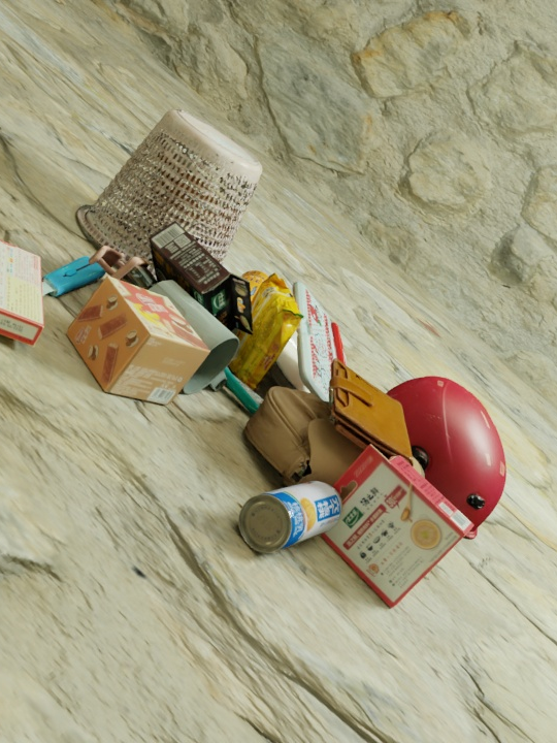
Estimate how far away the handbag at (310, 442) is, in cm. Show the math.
Endpoints: (264, 395), (338, 479)
Actual size ≈ 12.4 cm
Size in pixels = √((338 - 264)² + (479 - 395)²) = 112 px
Focal length ≈ 950 px
Distance = focal length · actual size / size in pixels = 950 · 12.4 / 112 = 105.2 cm
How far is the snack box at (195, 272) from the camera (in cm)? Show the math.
Endpoints: (151, 237), (252, 321)
Actual size ≈ 15.3 cm
Size in pixels = √((252 - 151)² + (321 - 237)²) = 131 px
Distance = focal length · actual size / size in pixels = 950 · 15.3 / 131 = 111.0 cm
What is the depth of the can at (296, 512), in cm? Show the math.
Endpoints: (239, 533), (341, 499)
Actual size ≈ 10.2 cm
Size in pixels = √((341 - 239)² + (533 - 499)²) = 108 px
Distance = focal length · actual size / size in pixels = 950 · 10.2 / 108 = 89.7 cm
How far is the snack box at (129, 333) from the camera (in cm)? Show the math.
Endpoints: (85, 303), (186, 382)
Actual size ≈ 13.0 cm
Size in pixels = √((186 - 85)² + (382 - 303)²) = 128 px
Distance = focal length · actual size / size in pixels = 950 · 13.0 / 128 = 96.5 cm
